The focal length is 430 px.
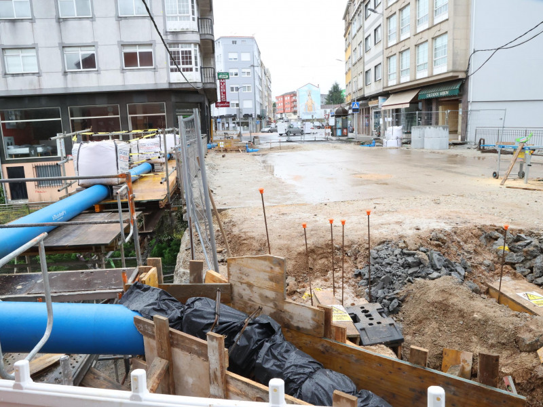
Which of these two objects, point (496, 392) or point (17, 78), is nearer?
point (496, 392)

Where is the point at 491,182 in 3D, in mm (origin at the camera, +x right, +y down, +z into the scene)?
(7567, -711, 14984)

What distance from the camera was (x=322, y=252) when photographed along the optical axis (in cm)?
838

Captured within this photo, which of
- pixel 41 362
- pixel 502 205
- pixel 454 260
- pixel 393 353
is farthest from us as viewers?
pixel 502 205

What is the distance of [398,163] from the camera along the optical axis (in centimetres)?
2226

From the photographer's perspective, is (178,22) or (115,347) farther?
(178,22)

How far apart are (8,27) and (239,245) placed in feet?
78.2

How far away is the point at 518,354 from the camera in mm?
5144

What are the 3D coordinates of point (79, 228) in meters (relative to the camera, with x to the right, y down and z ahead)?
(-3.32, 0.43, 7.35)

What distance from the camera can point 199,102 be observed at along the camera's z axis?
1164 inches

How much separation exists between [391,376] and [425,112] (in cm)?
3340

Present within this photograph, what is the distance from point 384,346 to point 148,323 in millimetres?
3046

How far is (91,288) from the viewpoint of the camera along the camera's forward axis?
4.82m

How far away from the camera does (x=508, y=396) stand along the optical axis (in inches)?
117

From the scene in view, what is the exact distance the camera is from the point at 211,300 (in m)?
3.65

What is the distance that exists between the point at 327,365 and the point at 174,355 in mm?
1252

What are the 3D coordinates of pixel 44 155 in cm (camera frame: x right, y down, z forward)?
(-1414, -298, 2652)

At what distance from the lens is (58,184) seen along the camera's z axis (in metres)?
24.7

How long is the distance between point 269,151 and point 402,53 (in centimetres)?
1554

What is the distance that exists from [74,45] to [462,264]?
25.2m

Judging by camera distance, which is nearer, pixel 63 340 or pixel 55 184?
pixel 63 340

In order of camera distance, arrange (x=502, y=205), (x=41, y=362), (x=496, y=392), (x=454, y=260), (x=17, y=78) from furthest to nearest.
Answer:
(x=17, y=78), (x=502, y=205), (x=454, y=260), (x=41, y=362), (x=496, y=392)

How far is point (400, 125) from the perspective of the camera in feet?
133
